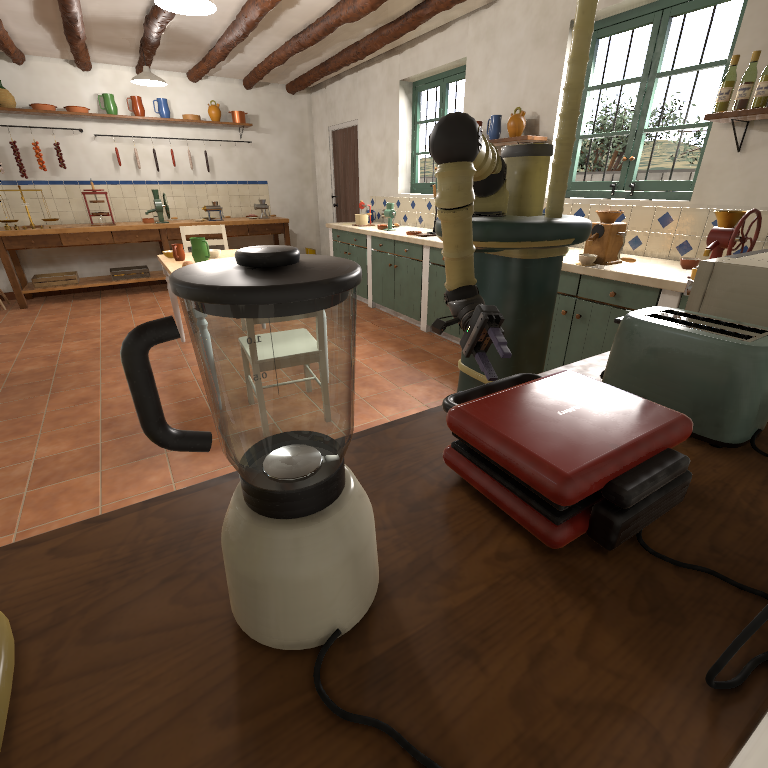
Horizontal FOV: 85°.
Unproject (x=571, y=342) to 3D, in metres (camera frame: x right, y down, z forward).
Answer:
(1.211, -0.268, 2.687)

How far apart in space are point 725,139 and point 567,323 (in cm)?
123.8

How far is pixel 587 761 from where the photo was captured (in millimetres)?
340

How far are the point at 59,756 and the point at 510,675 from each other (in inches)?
15.55

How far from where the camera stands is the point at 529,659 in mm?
413

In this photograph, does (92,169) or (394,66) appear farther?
(92,169)

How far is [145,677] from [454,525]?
38.1 centimetres

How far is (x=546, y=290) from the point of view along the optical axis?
126.0cm

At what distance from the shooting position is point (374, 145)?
16.720 feet

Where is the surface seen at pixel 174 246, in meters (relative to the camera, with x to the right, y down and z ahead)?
(-1.578, -1.036, 3.134)

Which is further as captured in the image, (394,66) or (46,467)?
(394,66)

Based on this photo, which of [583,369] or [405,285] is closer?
[583,369]

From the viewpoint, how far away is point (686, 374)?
746 millimetres

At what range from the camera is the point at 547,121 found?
3.126 meters

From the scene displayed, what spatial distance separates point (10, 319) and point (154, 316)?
151.0 cm

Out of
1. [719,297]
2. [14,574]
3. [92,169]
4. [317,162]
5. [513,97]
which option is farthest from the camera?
[317,162]

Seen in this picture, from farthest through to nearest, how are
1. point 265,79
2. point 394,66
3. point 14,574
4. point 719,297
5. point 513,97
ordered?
1. point 265,79
2. point 394,66
3. point 513,97
4. point 719,297
5. point 14,574

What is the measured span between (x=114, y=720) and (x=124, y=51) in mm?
6196

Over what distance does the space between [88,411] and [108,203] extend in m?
3.693

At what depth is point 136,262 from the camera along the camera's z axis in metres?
5.809

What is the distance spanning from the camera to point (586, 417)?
60.4 cm

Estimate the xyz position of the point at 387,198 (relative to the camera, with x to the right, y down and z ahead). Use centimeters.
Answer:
(4.3, -227.7, 510.7)

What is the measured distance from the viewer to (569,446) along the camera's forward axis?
0.538m
